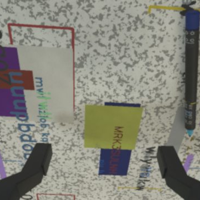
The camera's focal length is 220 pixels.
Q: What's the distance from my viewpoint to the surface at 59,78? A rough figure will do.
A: About 6 inches
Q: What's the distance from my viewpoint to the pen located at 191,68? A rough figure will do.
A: About 6 inches
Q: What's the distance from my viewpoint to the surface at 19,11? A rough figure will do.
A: About 5 inches
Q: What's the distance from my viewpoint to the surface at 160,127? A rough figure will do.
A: About 7 inches
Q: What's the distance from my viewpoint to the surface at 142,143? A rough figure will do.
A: About 8 inches
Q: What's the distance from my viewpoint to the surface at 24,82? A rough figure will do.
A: About 7 inches
